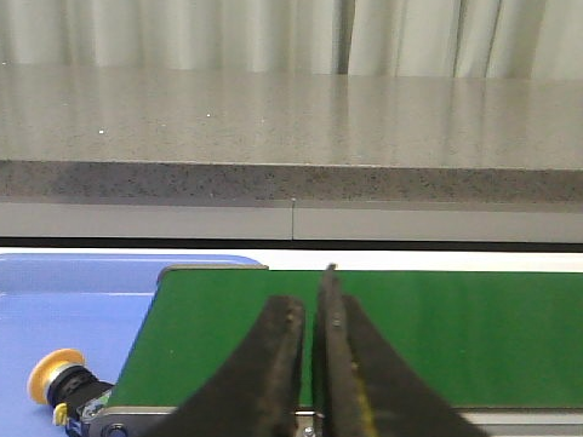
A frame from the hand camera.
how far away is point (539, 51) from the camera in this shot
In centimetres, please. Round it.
108 cm, roughly.
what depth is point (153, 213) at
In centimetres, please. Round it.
63 cm, roughly.
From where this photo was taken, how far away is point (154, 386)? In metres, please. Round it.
Depth: 0.32 m.
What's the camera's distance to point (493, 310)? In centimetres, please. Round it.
Roughly 39 cm.
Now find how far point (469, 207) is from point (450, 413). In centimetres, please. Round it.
Best guess: 57 cm.
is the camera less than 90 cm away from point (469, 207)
yep
